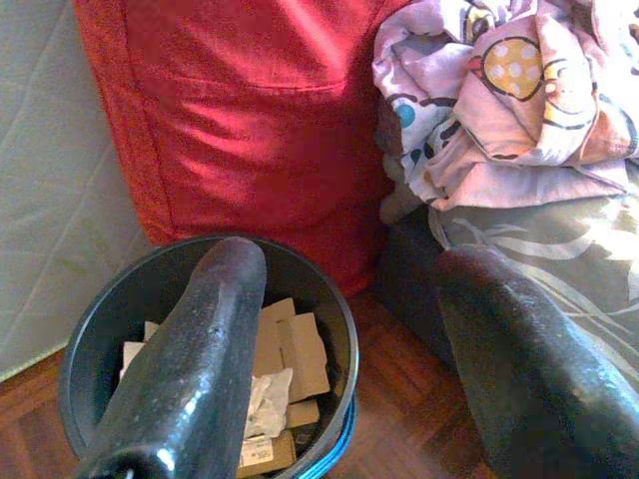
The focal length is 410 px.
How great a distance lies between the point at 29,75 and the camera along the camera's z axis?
16.33 inches

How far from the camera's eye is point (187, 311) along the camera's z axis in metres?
0.07

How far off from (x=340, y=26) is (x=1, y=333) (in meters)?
0.64

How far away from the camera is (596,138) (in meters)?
0.38

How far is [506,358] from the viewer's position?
0.07m

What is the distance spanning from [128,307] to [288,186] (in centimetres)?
25.2

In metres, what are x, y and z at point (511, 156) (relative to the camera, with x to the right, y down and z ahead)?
(0.189, -0.082, 0.394)

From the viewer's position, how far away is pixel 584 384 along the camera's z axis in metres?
0.06

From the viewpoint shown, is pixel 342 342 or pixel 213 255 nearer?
pixel 213 255

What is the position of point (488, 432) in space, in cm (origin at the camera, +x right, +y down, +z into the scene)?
(3.3, 3.8, 7.7)

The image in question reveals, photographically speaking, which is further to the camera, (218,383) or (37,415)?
(37,415)

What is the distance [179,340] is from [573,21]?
19.77 inches

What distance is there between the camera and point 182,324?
2.58 inches

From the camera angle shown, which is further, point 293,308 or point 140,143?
point 293,308

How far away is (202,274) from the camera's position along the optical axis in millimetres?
81

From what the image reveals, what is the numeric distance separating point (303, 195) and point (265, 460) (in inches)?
13.27

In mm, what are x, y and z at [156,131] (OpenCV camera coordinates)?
(-167, -110, 408)

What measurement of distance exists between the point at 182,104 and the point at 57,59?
162 millimetres

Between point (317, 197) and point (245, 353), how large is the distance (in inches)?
20.33

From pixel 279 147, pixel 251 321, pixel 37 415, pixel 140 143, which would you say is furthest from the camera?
pixel 37 415

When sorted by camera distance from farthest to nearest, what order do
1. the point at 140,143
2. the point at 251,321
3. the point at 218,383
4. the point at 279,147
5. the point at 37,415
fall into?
the point at 37,415 > the point at 279,147 > the point at 140,143 > the point at 251,321 > the point at 218,383

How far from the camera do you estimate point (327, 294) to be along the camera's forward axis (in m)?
0.48

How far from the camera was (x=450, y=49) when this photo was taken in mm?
458
